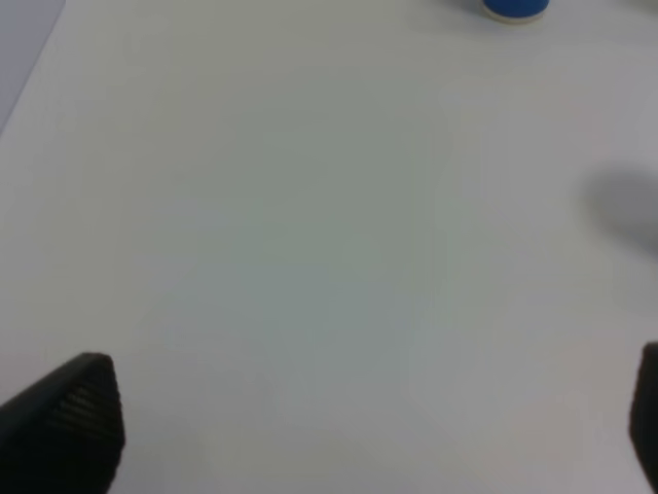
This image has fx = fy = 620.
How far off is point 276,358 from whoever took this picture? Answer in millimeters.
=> 369mm
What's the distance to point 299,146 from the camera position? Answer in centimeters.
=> 45.7cm
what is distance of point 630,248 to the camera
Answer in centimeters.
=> 41.1cm
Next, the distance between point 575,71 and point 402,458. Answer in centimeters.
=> 33.7cm
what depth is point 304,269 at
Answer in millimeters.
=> 402mm
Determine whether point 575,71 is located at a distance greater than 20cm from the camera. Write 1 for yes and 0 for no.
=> 1
